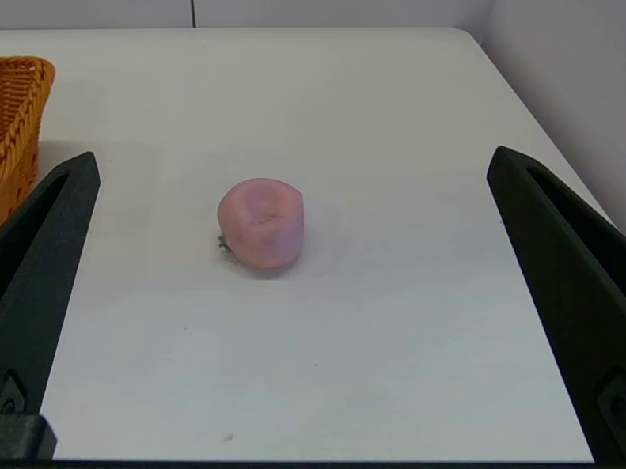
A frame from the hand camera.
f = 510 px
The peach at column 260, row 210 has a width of 5.8 cm.
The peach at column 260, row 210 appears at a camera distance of 35.0 cm.
